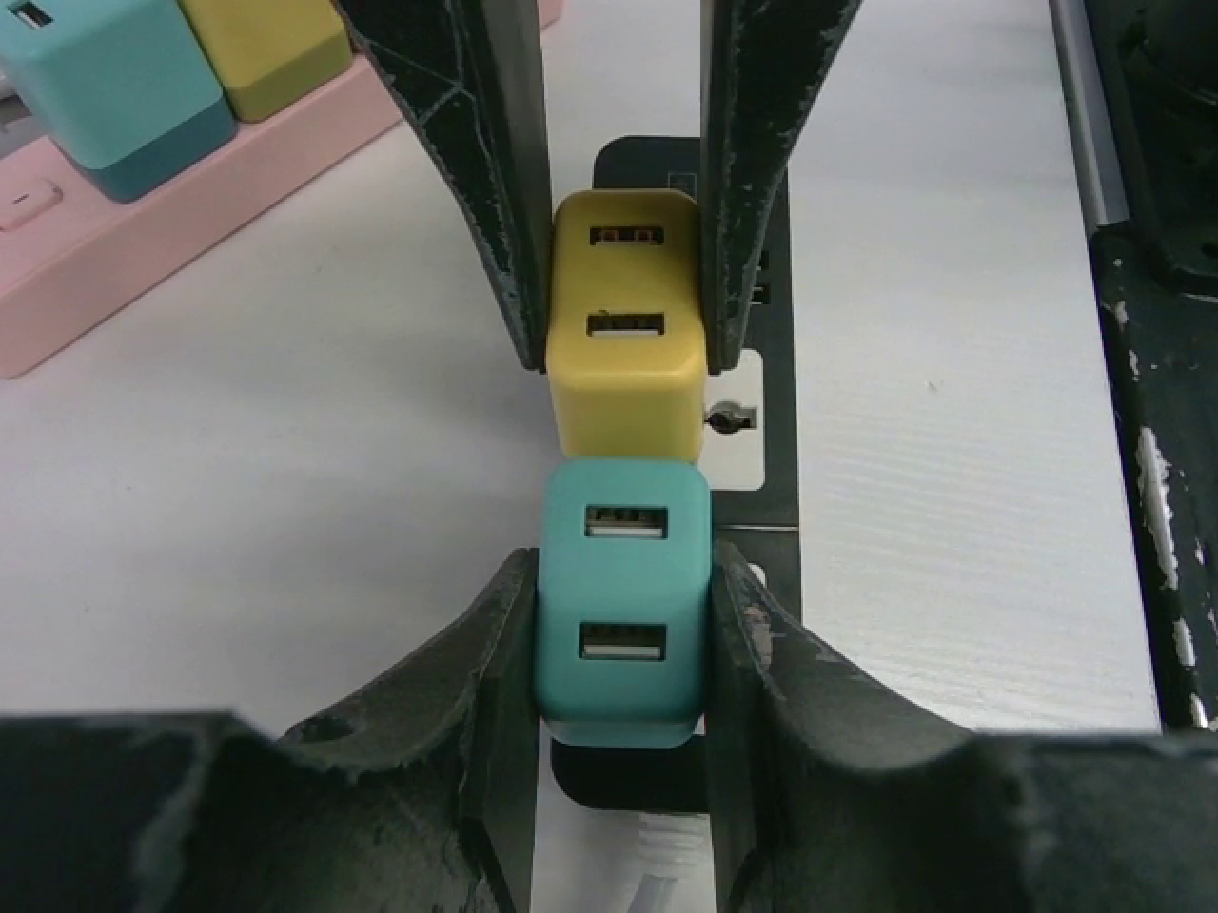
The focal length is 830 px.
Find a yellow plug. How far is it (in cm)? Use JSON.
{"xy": [627, 356], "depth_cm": 12.8}
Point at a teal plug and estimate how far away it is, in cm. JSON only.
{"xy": [627, 541], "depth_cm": 12.2}
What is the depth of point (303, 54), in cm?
23.3
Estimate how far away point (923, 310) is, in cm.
24.8
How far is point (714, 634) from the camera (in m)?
0.11
